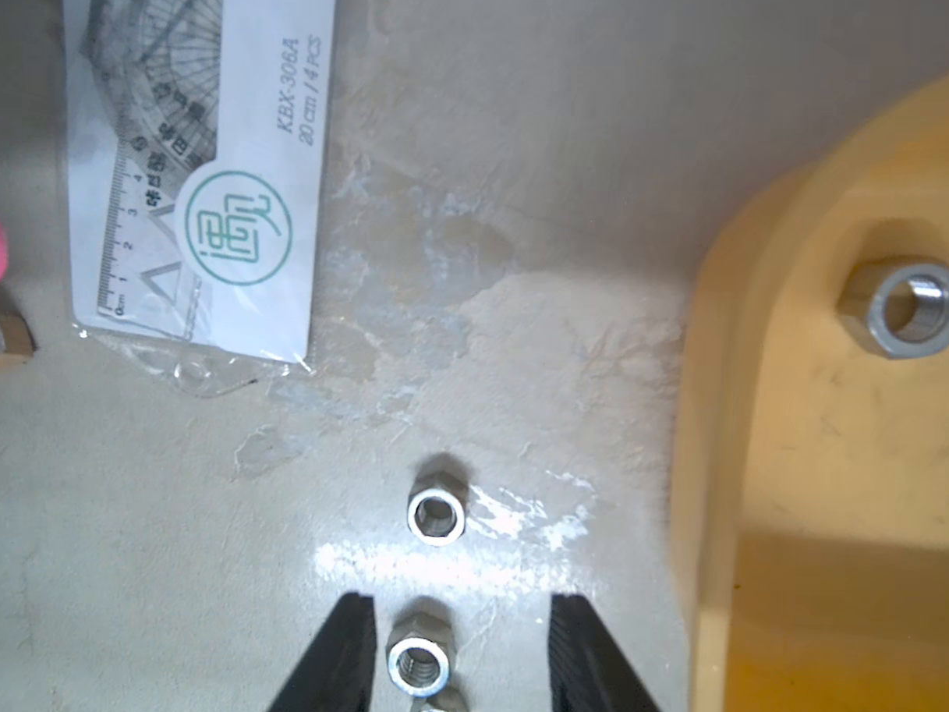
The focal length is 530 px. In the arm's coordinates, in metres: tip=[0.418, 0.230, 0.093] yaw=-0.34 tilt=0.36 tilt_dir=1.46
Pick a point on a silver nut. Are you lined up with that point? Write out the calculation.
Silver nut: at (904, 303)
Spot straight below the gripper: (486, 468)
Error right in the image ≈ 0.115 m
Error up in the image ≈ 0.052 m
Image right, in the arm's axes = (cos(yaw), sin(yaw)) = (cos(-0.34), sin(-0.34)) = (0.943, -0.333)
Image up, in the arm's axes = (-sin(yaw), cos(yaw)) = (0.333, 0.943)
Move = error right × image right + error up × image up = 0.115 × (0.943, -0.333) + 0.052 × (0.333, 0.943) = (0.126, 0.011) m
Goal = tip + move = (0.418, 0.230) + (0.126, 0.011) = (0.544, 0.241) m
Length of the move = √(0.126² + 0.011²) = 0.126 m
Lined up (within 0.02 m)? 0.126 ≥ 0.02, so no
